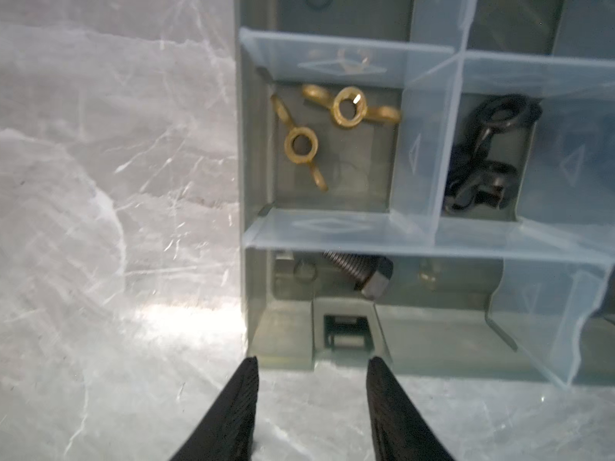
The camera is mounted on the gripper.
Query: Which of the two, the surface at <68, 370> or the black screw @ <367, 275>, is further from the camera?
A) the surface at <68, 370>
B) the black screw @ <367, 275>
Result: A) the surface at <68, 370>
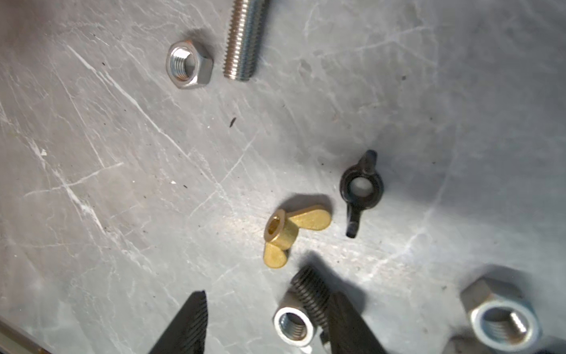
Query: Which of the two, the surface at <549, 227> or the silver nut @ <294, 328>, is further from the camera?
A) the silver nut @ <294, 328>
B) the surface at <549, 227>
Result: A) the silver nut @ <294, 328>
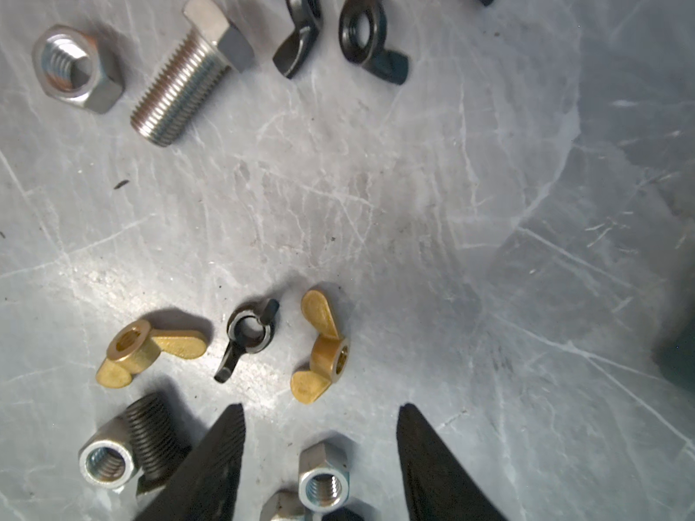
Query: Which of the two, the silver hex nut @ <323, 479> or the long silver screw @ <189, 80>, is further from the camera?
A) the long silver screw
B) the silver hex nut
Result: B) the silver hex nut
